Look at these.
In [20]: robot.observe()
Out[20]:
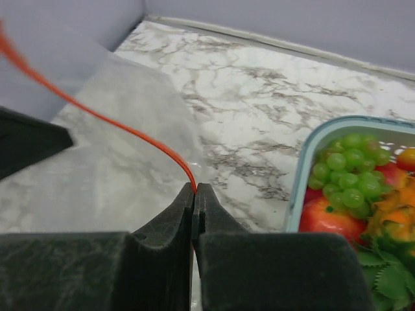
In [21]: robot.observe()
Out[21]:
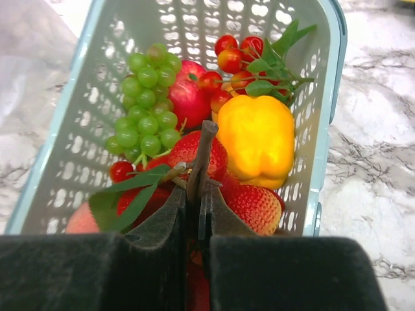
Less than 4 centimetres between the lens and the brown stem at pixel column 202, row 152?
No.
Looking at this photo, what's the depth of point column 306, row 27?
20.9 centimetres.
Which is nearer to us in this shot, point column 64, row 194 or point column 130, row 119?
Point column 64, row 194.
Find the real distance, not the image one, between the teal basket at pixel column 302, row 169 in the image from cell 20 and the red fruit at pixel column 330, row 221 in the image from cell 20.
5.9 centimetres.
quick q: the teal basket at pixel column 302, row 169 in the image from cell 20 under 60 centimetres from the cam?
Yes.
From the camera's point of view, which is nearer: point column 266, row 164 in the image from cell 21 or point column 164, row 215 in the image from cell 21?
Point column 164, row 215 in the image from cell 21.
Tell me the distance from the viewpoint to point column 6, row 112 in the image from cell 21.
37.3 centimetres.
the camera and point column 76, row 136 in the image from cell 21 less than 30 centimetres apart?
Yes.
